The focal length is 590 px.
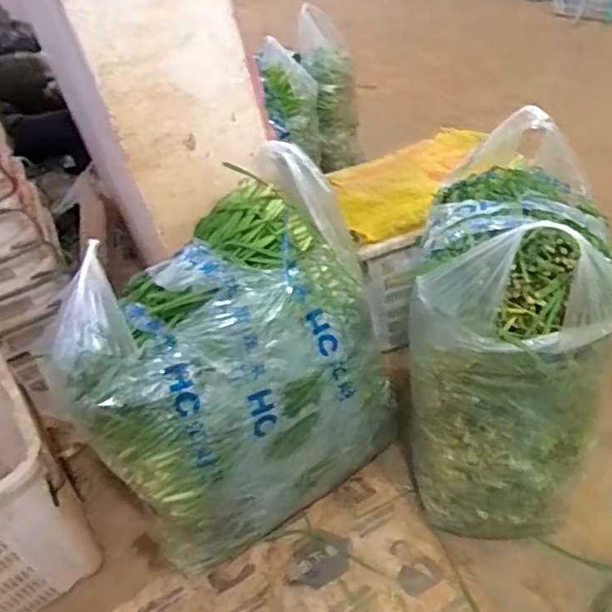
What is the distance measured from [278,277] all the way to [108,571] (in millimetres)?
756

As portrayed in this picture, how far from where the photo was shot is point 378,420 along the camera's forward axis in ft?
4.049

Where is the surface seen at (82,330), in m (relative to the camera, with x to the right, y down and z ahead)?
(-0.319, 0.039, 0.898)

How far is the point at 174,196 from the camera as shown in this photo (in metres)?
1.231

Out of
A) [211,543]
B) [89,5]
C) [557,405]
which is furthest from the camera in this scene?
[211,543]

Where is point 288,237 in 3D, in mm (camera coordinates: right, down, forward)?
(-28, -117, 1066)

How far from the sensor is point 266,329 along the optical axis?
1.022m

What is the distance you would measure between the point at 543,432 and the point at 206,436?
0.573 meters

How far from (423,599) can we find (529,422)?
389 millimetres

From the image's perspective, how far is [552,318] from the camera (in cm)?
87.0

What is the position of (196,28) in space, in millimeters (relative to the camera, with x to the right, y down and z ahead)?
(-184, -481, 1125)

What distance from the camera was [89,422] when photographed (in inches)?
37.59

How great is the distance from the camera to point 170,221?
1.257m

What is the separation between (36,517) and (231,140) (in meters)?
0.788

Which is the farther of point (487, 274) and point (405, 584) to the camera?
point (405, 584)

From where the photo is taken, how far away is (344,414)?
3.739 ft

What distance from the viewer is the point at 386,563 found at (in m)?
1.102

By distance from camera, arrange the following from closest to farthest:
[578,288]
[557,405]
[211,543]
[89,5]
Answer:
[578,288] < [557,405] < [89,5] < [211,543]

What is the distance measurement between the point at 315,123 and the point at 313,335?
1.350 metres

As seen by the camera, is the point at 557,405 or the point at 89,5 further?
the point at 89,5

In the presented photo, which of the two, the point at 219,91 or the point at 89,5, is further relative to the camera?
the point at 219,91

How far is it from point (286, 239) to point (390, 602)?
0.687m

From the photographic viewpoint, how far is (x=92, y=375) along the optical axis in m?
0.927
